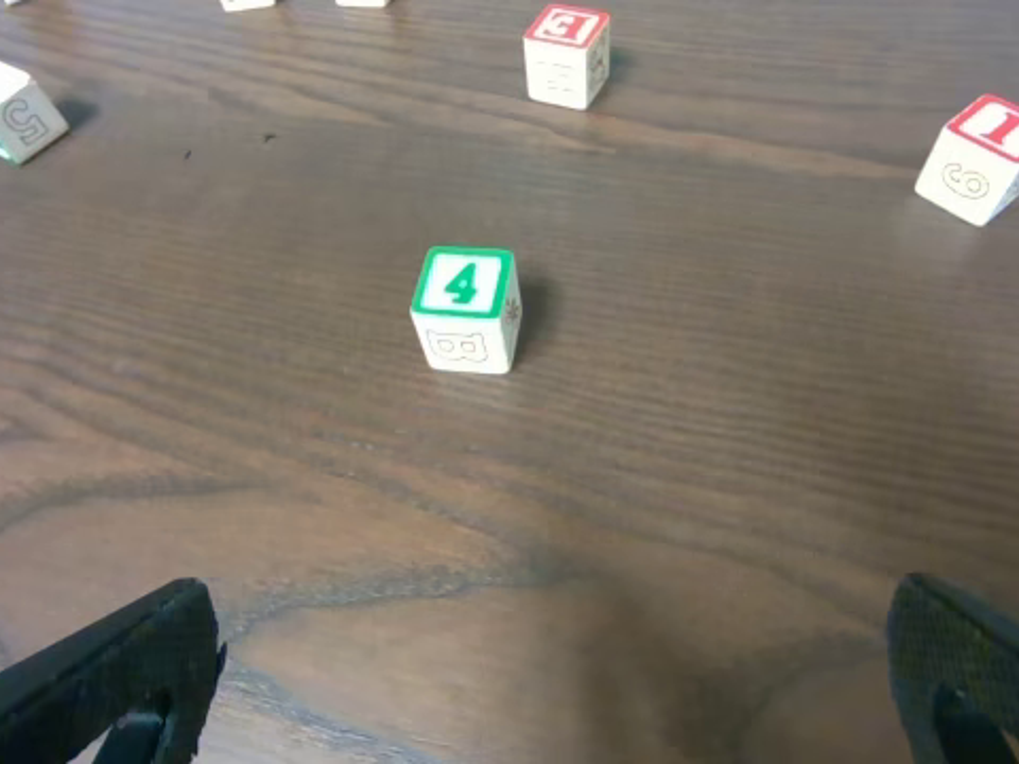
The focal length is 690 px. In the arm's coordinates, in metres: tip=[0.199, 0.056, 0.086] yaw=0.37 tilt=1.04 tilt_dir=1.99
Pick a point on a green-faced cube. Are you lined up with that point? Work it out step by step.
Green-faced cube: pixel (7, 115)
Going straight down, the gripper lands at: (572, 733)
Offset right in the picture ≈ -0.250 m
Offset up in the picture ≈ 0.246 m
Picture right, in the arm's axes = (cos(yaw), sin(yaw)) = (cos(0.37), sin(0.37)) = (0.932, 0.362)
Picture up, in the arm's axes = (-sin(yaw), cos(yaw)) = (-0.362, 0.932)
Move = offset right × picture right + offset up × picture up = -0.250 × (0.932, 0.362) + 0.246 × (-0.362, 0.932) = (-0.322, 0.139) m
Goal = tip + move = (0.199, 0.056) + (-0.322, 0.139) = (-0.123, 0.195) m
Length of the move = √((-0.322)² + 0.139²) = 0.351 m
Lined up (within 0.02 m)? 0.351 ≥ 0.02, so no
